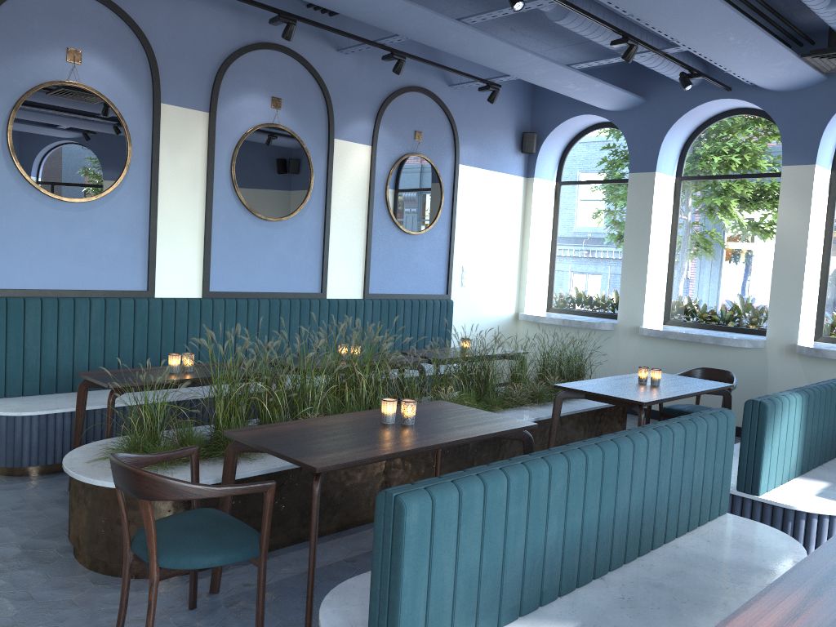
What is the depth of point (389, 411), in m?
3.570
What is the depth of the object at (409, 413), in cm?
361.4
